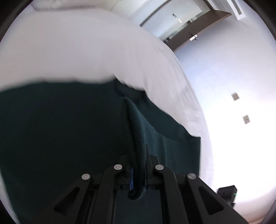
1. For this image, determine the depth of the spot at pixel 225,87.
40.6 inches from the camera.
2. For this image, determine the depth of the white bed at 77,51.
8.0 inches from the camera.
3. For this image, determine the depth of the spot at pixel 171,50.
36.0 inches from the camera.
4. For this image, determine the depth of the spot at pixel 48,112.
4.8 inches from the camera.
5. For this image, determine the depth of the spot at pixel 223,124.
40.3 inches from the camera.
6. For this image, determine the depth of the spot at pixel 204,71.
52.4 inches from the camera.
